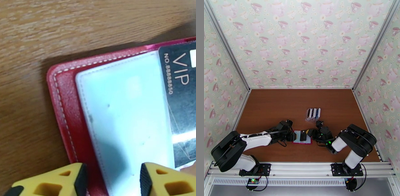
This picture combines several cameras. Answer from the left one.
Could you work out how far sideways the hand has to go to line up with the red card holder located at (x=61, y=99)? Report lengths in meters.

For the red card holder located at (x=61, y=99): 0.03m to the left.

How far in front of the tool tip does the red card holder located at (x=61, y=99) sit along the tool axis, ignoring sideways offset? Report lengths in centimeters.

That'd be 1cm.

